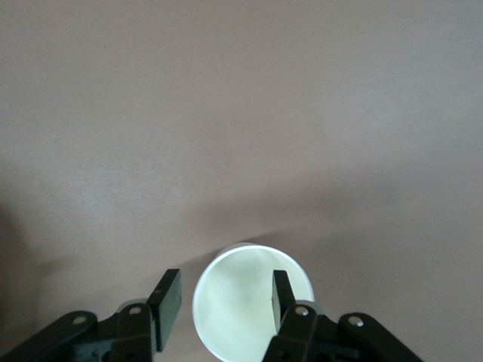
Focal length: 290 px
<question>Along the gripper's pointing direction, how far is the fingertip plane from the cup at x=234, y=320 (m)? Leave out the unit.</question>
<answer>0.068</answer>
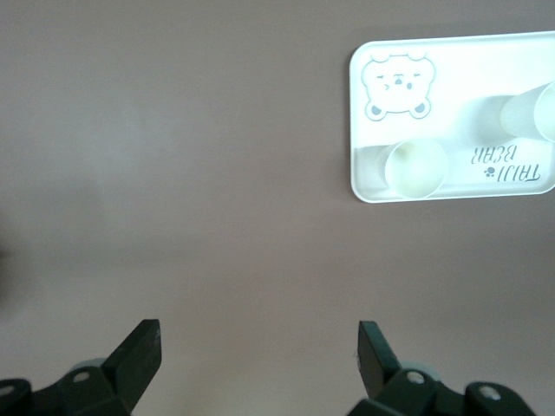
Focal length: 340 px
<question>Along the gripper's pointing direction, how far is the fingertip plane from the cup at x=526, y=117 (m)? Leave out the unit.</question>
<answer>0.268</answer>
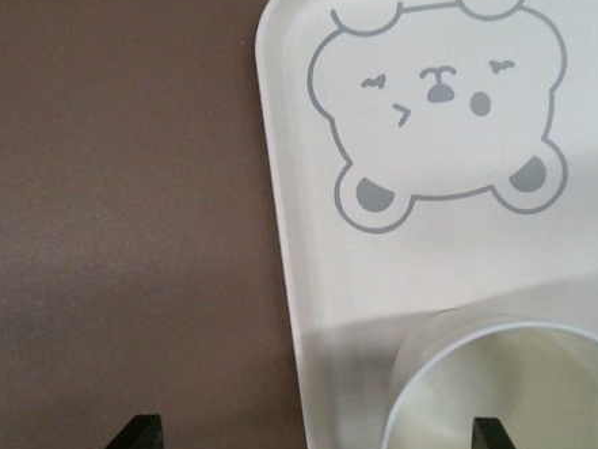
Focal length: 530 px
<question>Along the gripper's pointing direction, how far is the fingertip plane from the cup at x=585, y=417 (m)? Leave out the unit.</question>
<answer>0.020</answer>
